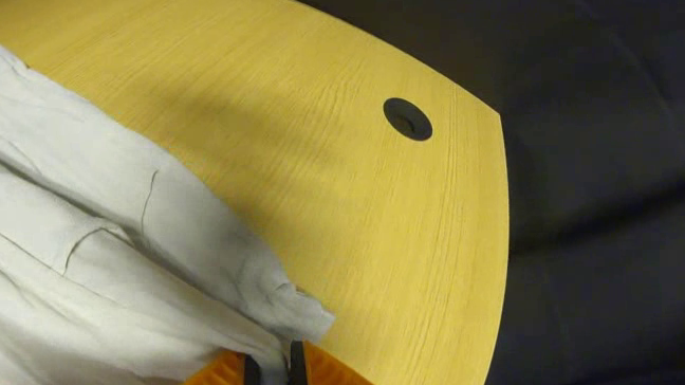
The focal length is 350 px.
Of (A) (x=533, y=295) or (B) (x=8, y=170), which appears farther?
(A) (x=533, y=295)

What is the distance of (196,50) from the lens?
0.264 metres

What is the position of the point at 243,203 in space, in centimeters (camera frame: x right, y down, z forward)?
(-6.2, 0.8, 20.7)

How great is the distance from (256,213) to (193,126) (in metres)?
0.086

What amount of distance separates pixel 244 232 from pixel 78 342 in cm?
11.1

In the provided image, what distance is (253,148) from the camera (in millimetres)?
235

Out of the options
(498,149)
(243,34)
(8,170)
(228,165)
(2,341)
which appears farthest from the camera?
(498,149)

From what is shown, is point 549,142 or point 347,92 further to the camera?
point 549,142

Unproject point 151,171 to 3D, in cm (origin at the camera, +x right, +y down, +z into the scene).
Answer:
(-10.7, -1.4, 17.0)

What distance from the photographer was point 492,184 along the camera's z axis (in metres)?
0.358

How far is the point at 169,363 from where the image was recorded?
0.383 feet

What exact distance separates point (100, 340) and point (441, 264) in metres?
0.239

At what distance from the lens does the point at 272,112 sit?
262 millimetres

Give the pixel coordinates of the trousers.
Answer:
(17, 233)

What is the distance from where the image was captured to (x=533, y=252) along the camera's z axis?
0.488m

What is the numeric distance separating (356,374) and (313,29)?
15.38 inches

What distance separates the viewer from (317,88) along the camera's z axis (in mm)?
304

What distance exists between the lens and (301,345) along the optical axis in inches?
5.22
